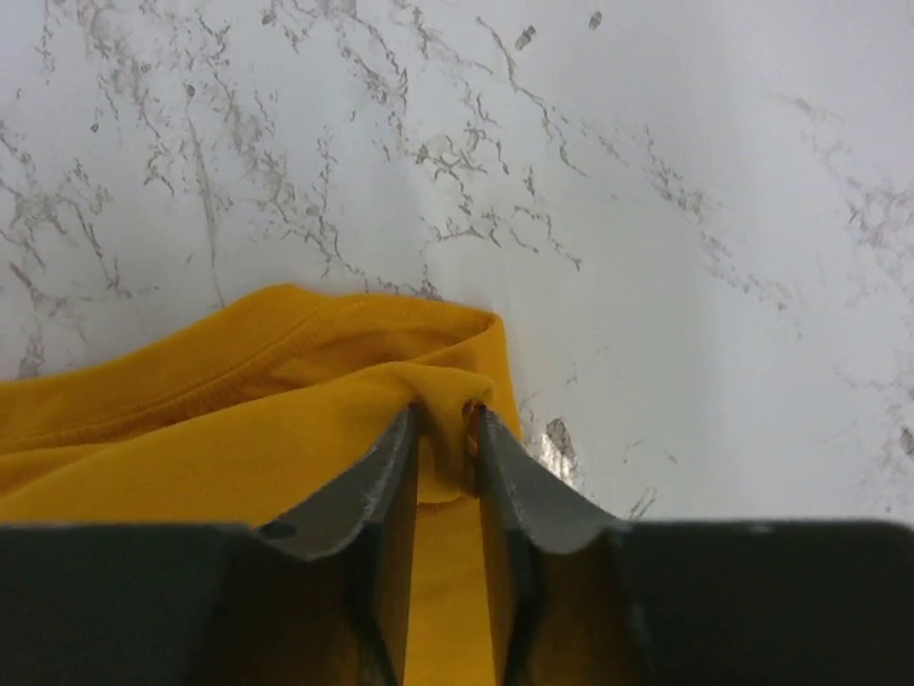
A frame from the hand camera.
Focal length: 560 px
What lateral correction lines the TCP up with the cloth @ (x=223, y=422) (metres)? Return JSON. Use signs: + is right. Answer: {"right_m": -0.066}
What's the approach distance from the fingertips to the cloth (metres)? Return JSON. Answer: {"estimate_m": 0.008}
